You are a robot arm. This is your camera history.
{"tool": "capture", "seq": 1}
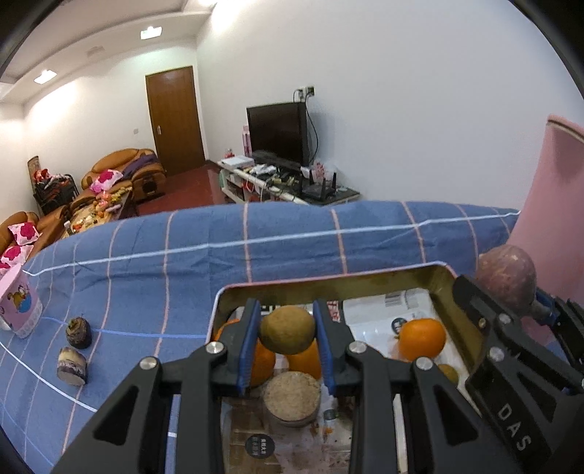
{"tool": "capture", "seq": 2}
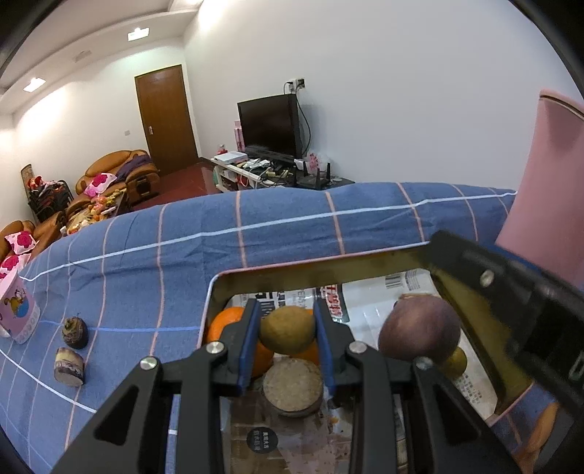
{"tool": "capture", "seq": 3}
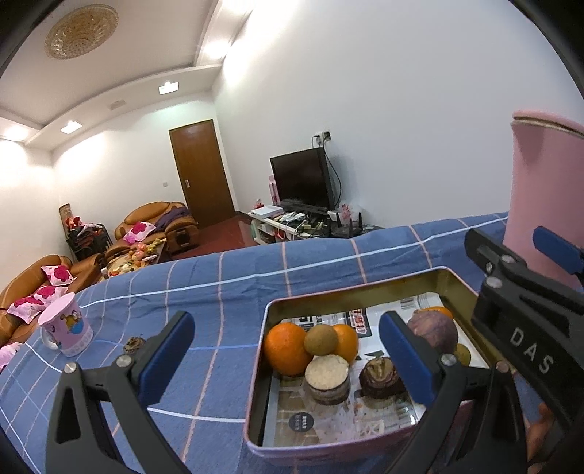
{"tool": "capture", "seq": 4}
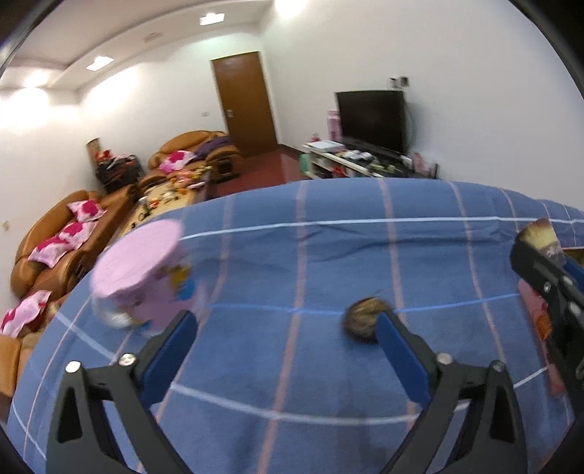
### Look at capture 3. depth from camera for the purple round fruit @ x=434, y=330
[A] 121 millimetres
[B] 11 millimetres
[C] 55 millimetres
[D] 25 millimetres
[A]

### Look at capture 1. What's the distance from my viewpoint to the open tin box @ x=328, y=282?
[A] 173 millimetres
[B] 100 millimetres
[A]

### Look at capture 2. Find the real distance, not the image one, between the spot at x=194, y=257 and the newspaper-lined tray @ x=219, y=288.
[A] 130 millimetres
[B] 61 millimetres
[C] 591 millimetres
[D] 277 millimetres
[B]

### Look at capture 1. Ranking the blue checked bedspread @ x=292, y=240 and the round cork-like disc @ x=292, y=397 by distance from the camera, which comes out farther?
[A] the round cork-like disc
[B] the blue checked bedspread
[B]

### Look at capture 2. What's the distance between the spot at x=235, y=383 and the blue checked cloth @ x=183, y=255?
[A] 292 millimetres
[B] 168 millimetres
[B]

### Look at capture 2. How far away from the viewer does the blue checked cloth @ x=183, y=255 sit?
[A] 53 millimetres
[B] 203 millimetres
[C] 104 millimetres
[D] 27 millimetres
[B]

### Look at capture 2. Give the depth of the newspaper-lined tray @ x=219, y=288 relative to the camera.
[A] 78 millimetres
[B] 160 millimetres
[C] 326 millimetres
[B]

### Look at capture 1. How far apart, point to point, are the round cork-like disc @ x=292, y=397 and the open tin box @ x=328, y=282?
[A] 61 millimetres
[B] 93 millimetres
[B]

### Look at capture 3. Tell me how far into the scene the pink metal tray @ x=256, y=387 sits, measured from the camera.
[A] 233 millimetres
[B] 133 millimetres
[B]

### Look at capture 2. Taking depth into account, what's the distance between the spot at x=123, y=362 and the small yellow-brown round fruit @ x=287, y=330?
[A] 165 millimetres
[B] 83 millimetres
[A]

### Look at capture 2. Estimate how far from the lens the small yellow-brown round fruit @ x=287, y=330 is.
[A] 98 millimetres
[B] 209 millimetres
[A]

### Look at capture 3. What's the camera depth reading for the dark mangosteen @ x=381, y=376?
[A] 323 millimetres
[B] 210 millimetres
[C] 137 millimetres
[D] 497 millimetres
[C]

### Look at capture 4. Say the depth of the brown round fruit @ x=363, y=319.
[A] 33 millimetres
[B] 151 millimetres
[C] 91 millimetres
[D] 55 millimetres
[B]

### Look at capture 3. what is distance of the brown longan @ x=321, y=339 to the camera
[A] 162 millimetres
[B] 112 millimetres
[A]

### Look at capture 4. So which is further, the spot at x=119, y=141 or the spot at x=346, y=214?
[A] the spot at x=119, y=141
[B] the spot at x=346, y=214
[A]

